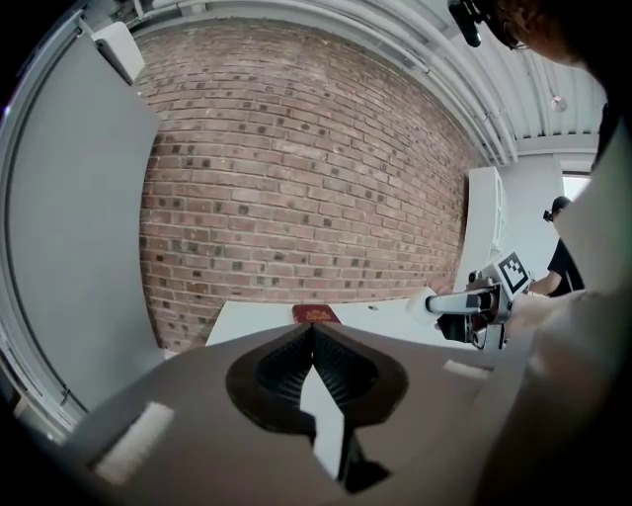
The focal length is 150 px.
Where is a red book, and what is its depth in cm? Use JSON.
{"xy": [306, 313], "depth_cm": 55.1}
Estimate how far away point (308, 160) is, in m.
0.594
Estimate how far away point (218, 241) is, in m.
0.549
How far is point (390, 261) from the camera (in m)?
0.828
